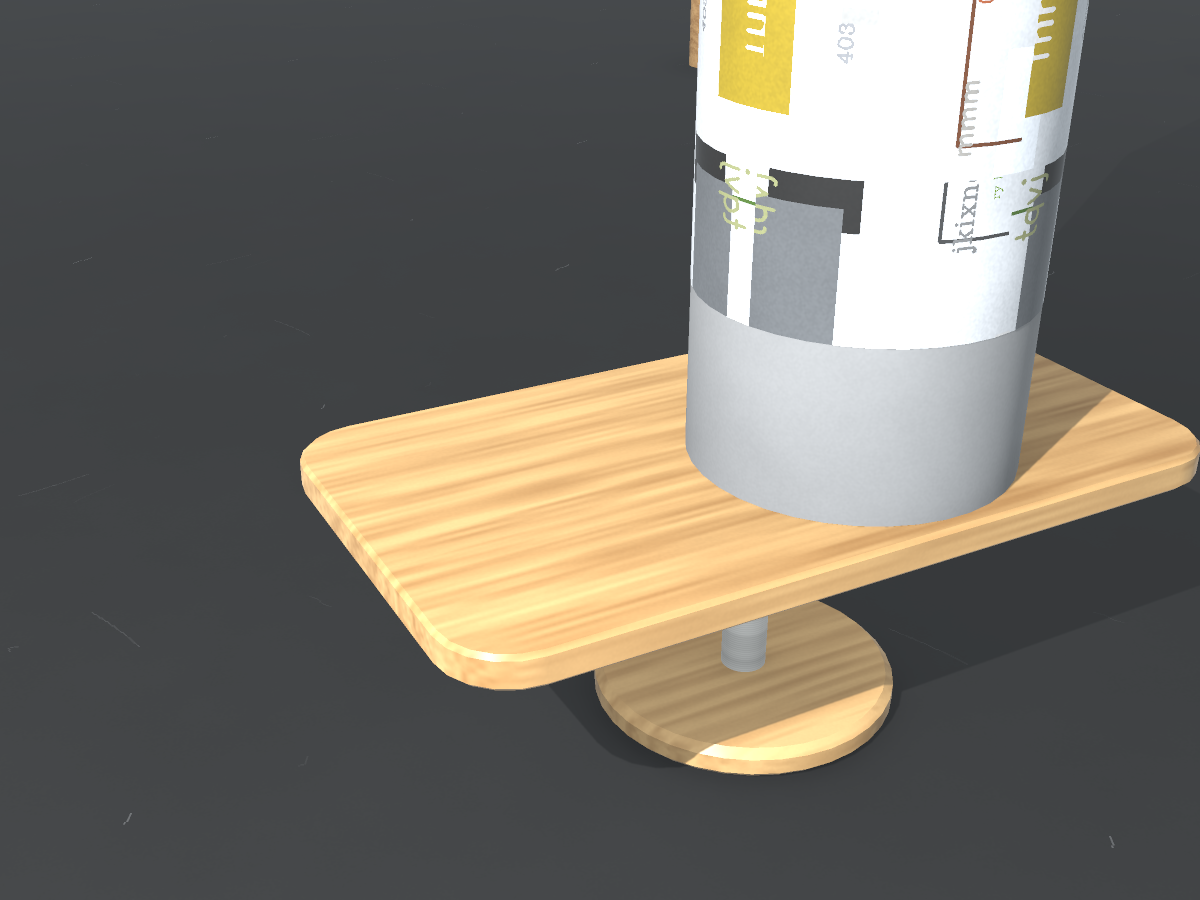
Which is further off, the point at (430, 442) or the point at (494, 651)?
the point at (430, 442)
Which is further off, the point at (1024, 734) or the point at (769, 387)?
the point at (1024, 734)
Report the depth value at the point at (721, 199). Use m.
0.291 m
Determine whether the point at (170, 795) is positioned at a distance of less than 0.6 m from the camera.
yes
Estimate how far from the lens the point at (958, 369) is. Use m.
0.289 m
